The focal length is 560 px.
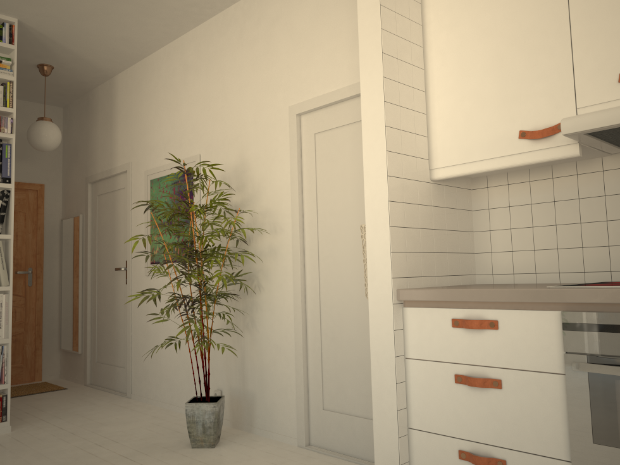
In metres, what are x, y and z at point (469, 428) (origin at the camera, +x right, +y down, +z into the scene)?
(0.54, 0.66, 1.90)

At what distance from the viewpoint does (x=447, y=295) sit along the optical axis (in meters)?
1.94

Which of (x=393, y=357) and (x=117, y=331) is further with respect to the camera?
(x=117, y=331)

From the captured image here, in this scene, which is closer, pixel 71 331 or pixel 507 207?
pixel 507 207

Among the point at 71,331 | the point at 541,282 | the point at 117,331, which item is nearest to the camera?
the point at 541,282

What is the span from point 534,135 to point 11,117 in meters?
3.59

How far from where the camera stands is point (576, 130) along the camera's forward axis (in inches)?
68.7

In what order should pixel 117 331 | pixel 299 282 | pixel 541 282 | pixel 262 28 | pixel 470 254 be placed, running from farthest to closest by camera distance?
pixel 117 331
pixel 262 28
pixel 299 282
pixel 470 254
pixel 541 282

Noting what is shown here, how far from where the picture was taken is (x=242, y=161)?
12.4 feet

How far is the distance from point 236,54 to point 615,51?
263 centimetres

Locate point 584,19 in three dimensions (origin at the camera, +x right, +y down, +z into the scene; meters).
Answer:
(0.93, -0.72, 1.88)

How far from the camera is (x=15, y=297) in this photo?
18.6 ft

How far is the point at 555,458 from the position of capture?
1703 millimetres

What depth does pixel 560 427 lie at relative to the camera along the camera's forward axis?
168 centimetres

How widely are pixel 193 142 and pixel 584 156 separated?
2866mm

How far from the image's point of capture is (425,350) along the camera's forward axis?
2.03 metres

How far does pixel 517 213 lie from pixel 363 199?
0.90m

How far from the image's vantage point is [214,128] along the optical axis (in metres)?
4.03

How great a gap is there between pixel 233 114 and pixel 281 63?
1.83ft

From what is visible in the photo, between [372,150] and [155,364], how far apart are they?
3092mm

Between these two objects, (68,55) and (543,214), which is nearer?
(543,214)

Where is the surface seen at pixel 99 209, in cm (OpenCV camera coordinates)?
(-204, -23, 545)

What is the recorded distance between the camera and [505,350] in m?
1.82
